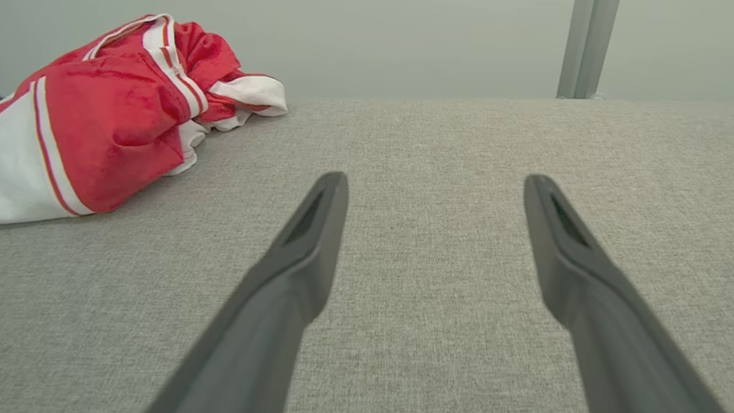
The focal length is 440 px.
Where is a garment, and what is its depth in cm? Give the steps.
Pixel: (100, 125)
Edge pixels: (46, 66), (121, 202)
Apparent size = sqrt((121 - 46)^2 + (202 - 66)^2) = 155 px
Physical size ≈ 9.3 cm
Distance from the camera = focal length * physical size / apparent size = 440 * 9.3 / 155 = 26.4 cm
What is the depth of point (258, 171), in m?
0.323
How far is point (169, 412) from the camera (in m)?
0.055
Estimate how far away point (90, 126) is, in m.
0.253
